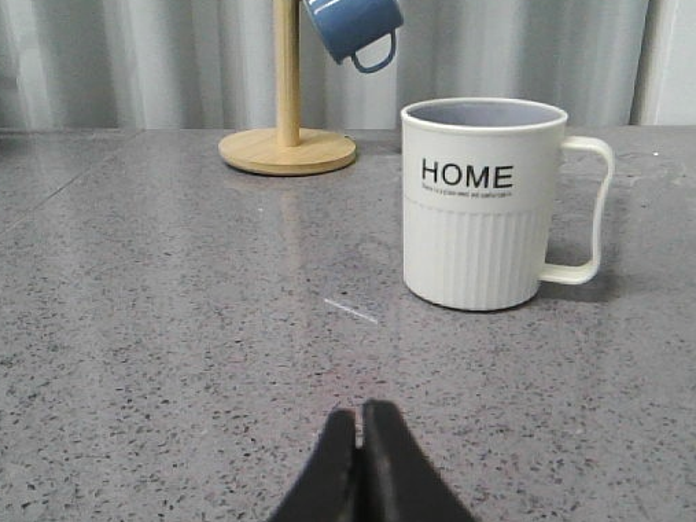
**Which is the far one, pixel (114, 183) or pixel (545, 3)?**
pixel (545, 3)

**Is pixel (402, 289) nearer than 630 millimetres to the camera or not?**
yes

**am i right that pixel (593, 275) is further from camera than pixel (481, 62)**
no

